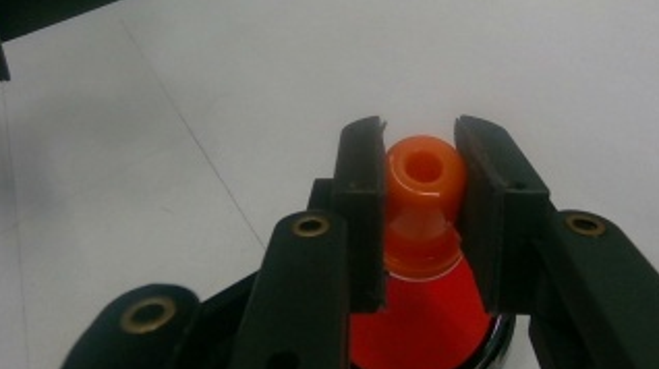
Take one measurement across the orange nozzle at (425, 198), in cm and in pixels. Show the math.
True size ≈ 3.0 cm
Endpoints: (422, 279), (428, 138)
Size in pixels = √((428 − 422)² + (279 − 138)²) = 141 px
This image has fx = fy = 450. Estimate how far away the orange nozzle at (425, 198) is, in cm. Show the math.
Distance from the camera = focal length × true size / size in pixels = 450 × 3.0 / 141 = 9.6 cm
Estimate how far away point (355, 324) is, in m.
0.145
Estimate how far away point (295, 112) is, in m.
0.251
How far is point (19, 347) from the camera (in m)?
0.172
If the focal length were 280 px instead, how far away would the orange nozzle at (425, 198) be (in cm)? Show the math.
Distance from the camera = focal length × true size / size in pixels = 280 × 3.0 / 141 = 6.0 cm
